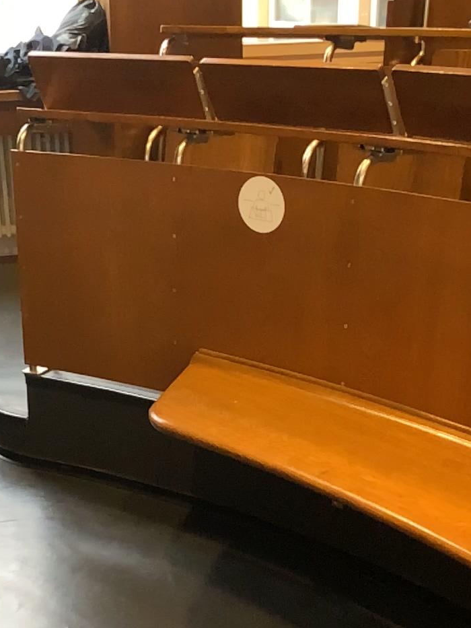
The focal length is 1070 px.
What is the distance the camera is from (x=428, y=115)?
2.48m

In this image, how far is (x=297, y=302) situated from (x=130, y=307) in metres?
0.55

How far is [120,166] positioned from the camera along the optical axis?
2.94 metres

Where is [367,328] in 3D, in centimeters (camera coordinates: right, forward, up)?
(31, 257, -3)

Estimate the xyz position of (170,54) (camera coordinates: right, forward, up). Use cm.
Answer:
(-18, 294, 69)

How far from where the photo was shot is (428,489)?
2.17 m

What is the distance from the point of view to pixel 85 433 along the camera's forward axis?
3250 mm

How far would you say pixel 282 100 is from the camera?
2737 millimetres

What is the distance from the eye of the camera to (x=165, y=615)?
2.57 m

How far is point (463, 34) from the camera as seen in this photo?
367 centimetres

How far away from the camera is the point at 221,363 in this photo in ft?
9.26

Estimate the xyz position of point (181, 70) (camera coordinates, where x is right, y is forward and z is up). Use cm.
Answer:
(-15, 291, 65)

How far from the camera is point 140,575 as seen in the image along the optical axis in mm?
2749
